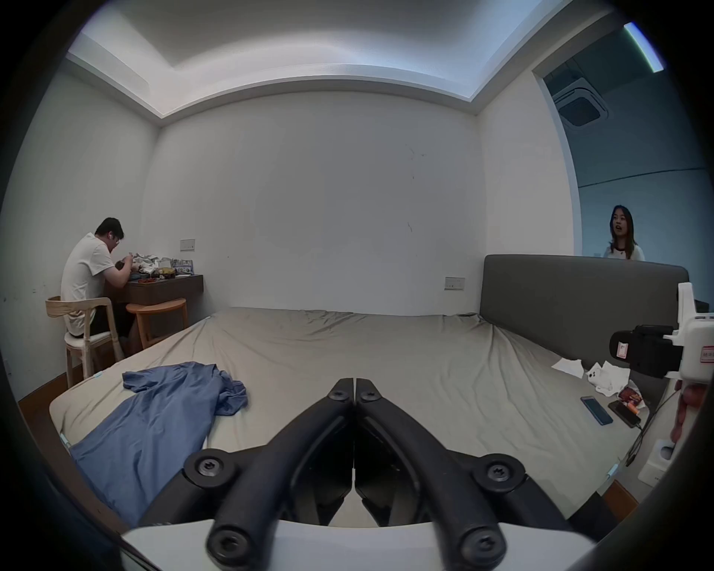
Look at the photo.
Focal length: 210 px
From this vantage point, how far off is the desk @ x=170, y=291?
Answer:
103.7 centimeters
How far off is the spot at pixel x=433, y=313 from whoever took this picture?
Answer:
154.7 centimeters
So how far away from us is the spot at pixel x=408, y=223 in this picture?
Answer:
145.5 centimeters
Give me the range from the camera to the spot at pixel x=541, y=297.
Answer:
88.5 centimeters
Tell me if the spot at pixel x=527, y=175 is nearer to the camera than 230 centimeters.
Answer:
yes
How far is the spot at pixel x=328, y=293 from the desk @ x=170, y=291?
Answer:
112.2 centimeters
